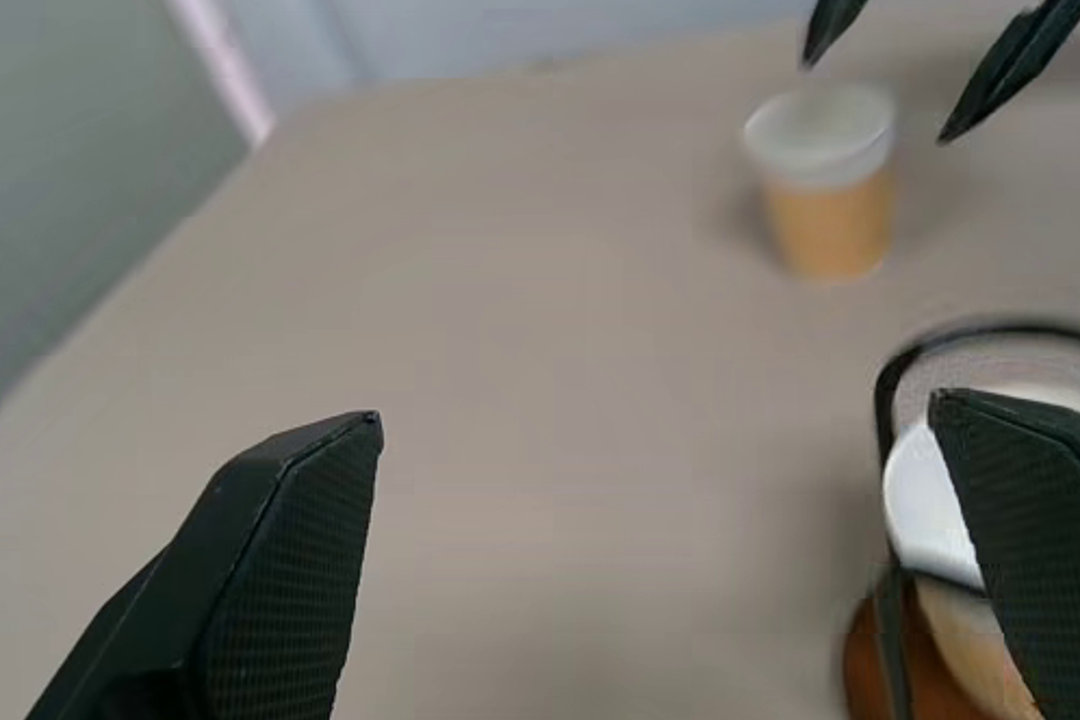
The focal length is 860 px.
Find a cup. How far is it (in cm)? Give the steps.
Position in the image: (820, 142)
Edges: (764, 183), (892, 183)
Span in pixels = 892 - 764 = 128 px
True span ~ 5.7 cm
Depth = focal length * true span / span in pixels = 860 * 5.7 / 128 = 38.3 cm
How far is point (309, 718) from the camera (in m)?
0.076
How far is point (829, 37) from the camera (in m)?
0.343
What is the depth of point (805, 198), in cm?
38.9
